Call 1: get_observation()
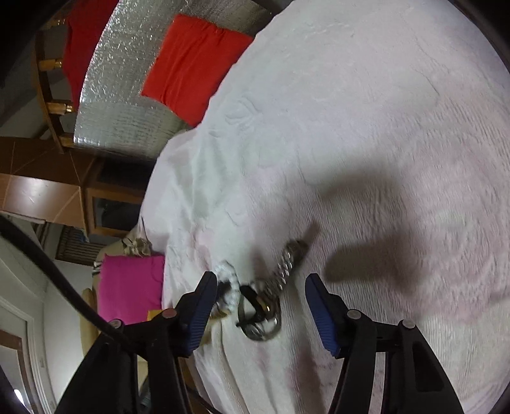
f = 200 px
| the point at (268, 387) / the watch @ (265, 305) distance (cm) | 9.9 |
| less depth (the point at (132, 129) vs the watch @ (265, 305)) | watch @ (265, 305) |
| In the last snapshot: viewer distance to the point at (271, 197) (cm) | 18.0 |
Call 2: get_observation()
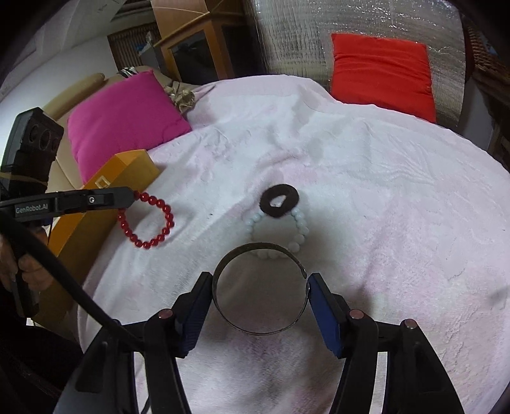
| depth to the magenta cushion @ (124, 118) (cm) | 40.5 |
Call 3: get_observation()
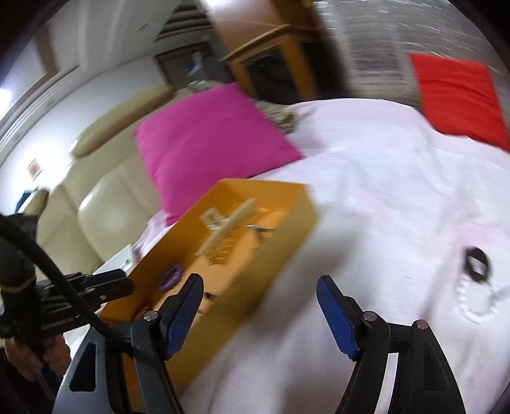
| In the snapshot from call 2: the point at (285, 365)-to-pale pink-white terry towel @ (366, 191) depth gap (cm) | 7.7 |
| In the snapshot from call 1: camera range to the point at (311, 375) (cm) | 11.6 |
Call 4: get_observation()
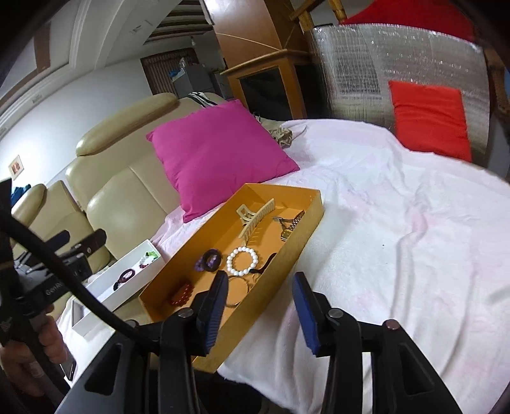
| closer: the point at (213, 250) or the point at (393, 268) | point at (393, 268) |
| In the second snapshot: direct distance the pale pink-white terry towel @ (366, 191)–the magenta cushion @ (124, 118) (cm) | 61.1 |
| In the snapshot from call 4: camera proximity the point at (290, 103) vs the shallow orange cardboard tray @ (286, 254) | shallow orange cardboard tray @ (286, 254) |
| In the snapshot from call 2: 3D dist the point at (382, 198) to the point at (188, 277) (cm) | 21.0 |
